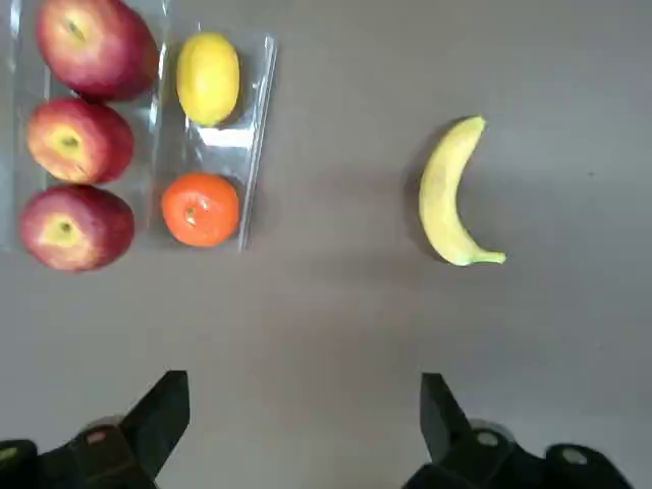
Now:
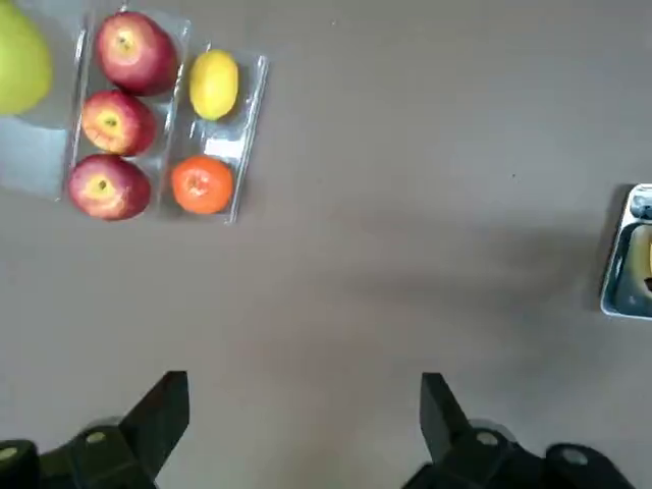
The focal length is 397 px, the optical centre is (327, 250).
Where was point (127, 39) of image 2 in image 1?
[80, 25]
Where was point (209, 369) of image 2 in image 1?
[225, 421]
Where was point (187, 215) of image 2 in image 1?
[187, 247]
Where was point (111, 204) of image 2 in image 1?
[79, 253]
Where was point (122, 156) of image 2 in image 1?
[90, 184]
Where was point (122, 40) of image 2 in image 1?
[73, 27]
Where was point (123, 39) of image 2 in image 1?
[74, 25]
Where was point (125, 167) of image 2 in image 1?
[95, 200]
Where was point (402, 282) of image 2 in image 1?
[454, 311]
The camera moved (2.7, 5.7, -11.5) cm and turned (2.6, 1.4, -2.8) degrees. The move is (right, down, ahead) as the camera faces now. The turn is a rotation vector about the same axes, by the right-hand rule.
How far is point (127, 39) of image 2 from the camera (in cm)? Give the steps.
Match in image 1: (80, 25)
Lens distortion: small
Without the rotation = (80, 25) rotated by (-2.6, -1.4, 2.8) degrees = (84, 33)
Shift in x = 84 - 127 = -43 px
Pixels from centre = 84 - 327 = -243 px
Depth = (focal length × move right - pixels from centre × move ahead) / shift = (397 × 2.7 - (-243) × (-11.5)) / (-43) = (1071.9 - 2794.5) / (-43) = -1722.6 / (-43) = 40.1 cm
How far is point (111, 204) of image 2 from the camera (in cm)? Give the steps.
Match in image 1: (79, 253)
Lens distortion: small
Without the rotation = (79, 253) rotated by (-2.6, -1.4, 2.8) degrees = (65, 259)
Shift in y = 259 - 204 = 55 px
Pixels from centre = 259 - 250 = 9 px
Depth = (focal length × move down - pixels from centre × move ahead) / shift = (397 × 5.7 - 9 × (-11.5)) / 55 = (2262.9 - (-103.5)) / 55 = 2366.4 / 55 = 43.0 cm
